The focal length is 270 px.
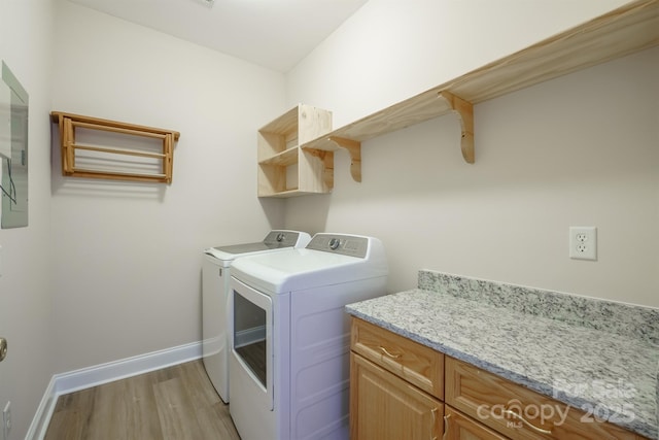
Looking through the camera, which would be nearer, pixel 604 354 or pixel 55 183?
pixel 604 354

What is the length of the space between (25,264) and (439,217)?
1.97 metres

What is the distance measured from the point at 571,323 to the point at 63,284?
8.93 feet

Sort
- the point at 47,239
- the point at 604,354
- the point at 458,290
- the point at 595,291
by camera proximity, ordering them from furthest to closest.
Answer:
the point at 47,239 > the point at 458,290 > the point at 595,291 > the point at 604,354

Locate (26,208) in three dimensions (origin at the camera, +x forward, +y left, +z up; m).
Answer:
(1.27, 1.40, 0.05)

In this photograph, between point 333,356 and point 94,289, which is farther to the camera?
point 94,289

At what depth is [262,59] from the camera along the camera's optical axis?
2.49 m

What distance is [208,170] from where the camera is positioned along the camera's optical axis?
2.32 m

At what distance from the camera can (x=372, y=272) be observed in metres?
1.46

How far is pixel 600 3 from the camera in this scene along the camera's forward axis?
897mm

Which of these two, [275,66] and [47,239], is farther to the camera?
[275,66]

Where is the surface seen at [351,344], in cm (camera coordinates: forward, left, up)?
(117, -9, -53)

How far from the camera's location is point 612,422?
0.54 meters

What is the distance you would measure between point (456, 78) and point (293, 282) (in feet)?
3.34

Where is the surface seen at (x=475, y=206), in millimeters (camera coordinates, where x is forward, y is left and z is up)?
(1256, -667, 61)

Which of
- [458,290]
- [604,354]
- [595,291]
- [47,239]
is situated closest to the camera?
[604,354]

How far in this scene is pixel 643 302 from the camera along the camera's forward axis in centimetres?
85

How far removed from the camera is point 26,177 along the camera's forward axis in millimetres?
1273

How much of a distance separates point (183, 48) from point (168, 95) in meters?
0.41

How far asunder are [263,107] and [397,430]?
102 inches

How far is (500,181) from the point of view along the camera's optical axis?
1167 millimetres

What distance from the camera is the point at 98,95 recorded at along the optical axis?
1.90 meters

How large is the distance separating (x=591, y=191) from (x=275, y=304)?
1.23m
